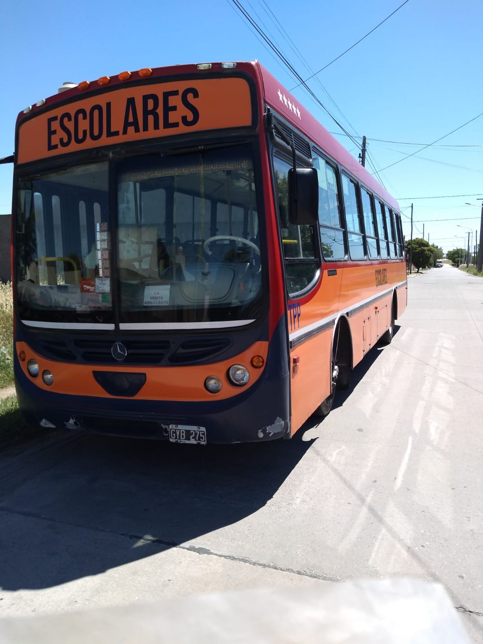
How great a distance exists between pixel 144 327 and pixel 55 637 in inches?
79.0

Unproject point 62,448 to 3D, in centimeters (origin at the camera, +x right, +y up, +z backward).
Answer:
(-170, -120, -527)

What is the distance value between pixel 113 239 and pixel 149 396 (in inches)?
47.3

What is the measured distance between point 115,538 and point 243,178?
2550 mm

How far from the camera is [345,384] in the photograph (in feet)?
21.0

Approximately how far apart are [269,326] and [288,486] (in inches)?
55.1

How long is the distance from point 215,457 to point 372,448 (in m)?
1.49

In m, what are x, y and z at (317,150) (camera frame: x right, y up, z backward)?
(0.74, 1.66, -5.38)

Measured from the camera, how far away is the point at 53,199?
447 cm

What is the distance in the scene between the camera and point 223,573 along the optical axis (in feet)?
10.4

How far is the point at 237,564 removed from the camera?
326cm

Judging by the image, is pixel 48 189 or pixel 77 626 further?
pixel 48 189

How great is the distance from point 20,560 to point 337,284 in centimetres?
379

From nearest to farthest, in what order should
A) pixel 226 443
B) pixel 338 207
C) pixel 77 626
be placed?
pixel 77 626
pixel 226 443
pixel 338 207

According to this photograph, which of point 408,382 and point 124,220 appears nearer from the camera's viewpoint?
point 124,220

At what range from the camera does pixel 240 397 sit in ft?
12.6

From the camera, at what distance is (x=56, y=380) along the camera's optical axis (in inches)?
173

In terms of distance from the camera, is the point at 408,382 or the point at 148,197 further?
the point at 408,382

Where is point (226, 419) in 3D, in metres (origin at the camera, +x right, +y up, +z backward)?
(-0.10, -0.68, -3.86)

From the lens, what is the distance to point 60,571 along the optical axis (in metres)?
3.21

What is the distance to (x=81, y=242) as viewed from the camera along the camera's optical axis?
434cm

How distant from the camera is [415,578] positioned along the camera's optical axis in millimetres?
3086

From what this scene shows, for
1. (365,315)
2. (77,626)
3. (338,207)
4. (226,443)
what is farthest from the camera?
(365,315)
